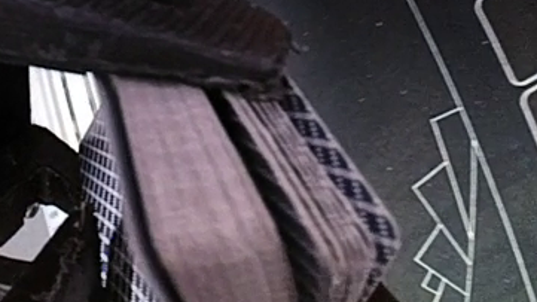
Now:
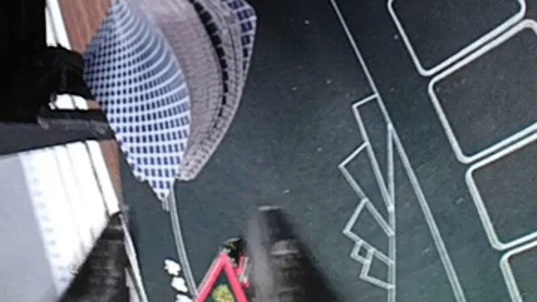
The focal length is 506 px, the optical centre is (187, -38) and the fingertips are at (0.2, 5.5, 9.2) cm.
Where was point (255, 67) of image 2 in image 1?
[312, 75]
